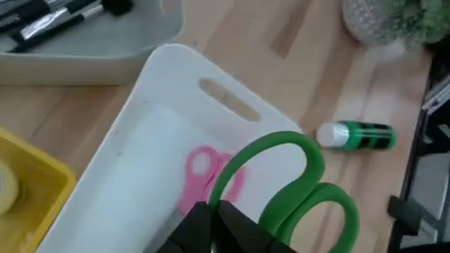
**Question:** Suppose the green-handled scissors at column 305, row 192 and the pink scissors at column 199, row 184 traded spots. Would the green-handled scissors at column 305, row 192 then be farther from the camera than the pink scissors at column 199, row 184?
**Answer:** Yes

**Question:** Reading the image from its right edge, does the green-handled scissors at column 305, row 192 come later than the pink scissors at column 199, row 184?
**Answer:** No

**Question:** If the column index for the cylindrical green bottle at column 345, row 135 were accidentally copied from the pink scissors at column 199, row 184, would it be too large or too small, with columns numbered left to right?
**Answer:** Too small

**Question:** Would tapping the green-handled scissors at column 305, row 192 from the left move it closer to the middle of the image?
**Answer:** No

